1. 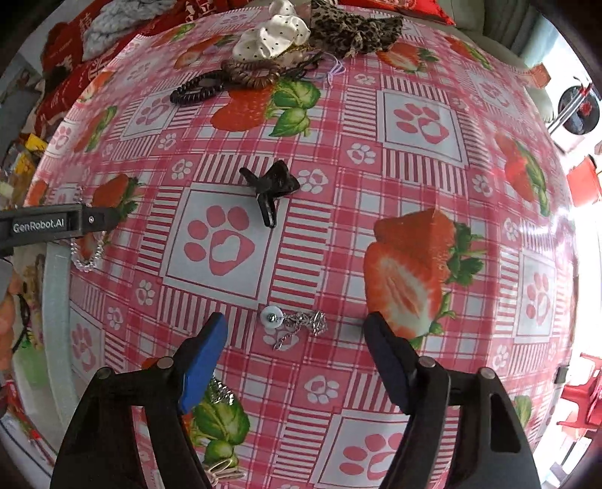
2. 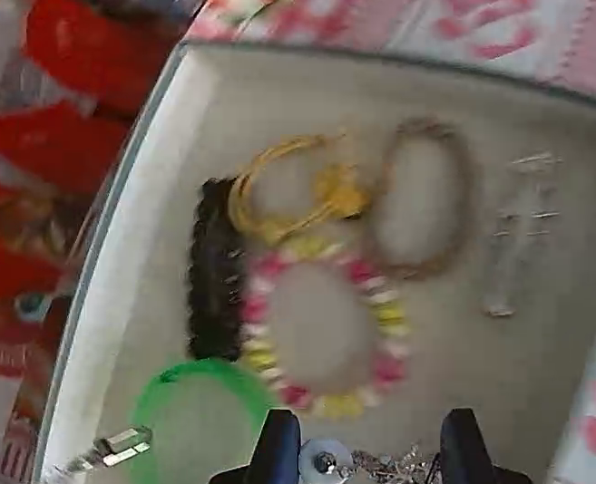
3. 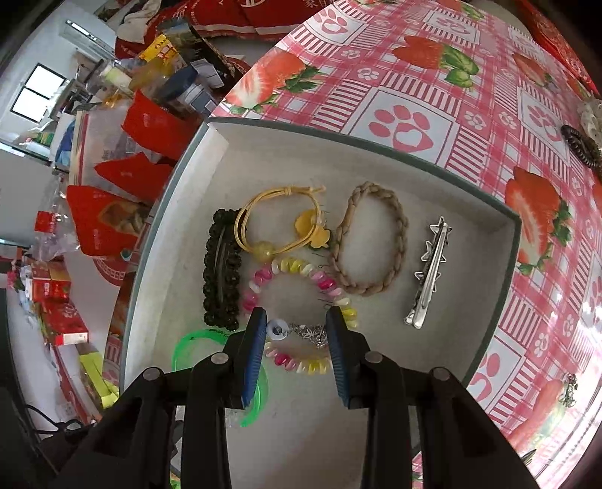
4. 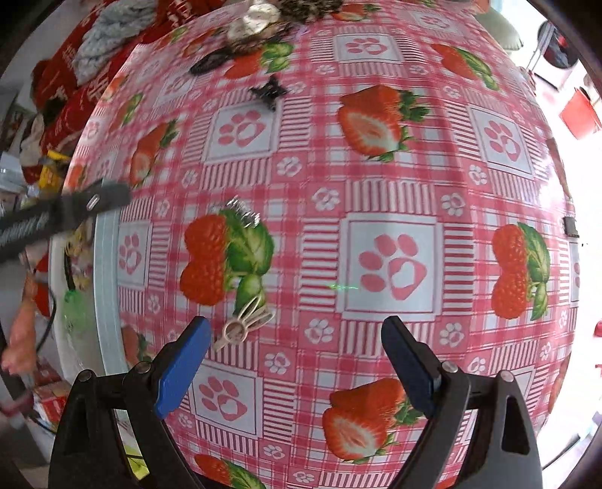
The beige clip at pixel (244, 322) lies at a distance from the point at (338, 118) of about 18 cm.
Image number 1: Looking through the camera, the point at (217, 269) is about 14 cm away.
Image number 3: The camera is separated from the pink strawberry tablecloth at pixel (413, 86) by 13 cm.
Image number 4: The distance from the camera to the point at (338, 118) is 17 cm.
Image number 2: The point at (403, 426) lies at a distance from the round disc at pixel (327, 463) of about 7 cm.
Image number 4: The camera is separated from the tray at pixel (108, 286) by 20 cm.
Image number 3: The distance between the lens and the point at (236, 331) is 14 cm.
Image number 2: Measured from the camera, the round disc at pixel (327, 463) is 13 cm away.
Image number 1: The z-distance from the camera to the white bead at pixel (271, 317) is 12 cm.
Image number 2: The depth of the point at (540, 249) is 18 cm.
